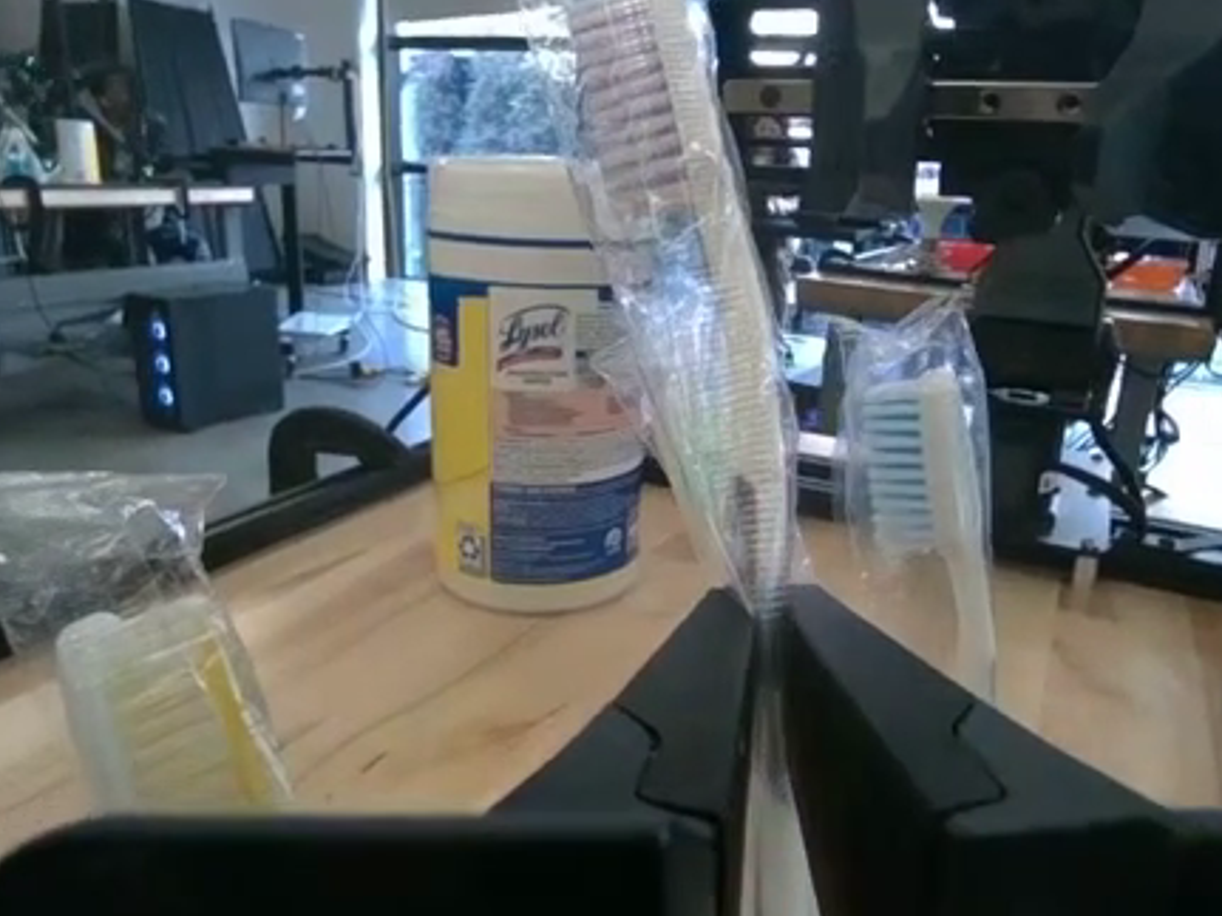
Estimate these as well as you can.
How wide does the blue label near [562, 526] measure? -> 49mm
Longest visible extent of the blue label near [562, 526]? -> 71mm
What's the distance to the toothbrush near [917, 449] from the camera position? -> 141mm
